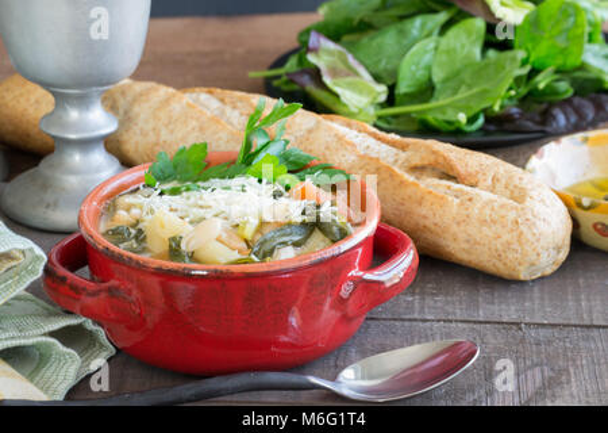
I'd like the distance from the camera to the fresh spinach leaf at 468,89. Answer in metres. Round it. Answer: 0.82 metres
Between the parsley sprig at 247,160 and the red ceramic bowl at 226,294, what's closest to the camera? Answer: the red ceramic bowl
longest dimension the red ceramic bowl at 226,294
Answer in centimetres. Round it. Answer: 16 centimetres
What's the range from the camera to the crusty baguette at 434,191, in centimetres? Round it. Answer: 68 centimetres
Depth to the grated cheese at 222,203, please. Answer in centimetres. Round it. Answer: 60 centimetres
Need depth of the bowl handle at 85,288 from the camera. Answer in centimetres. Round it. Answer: 57 centimetres
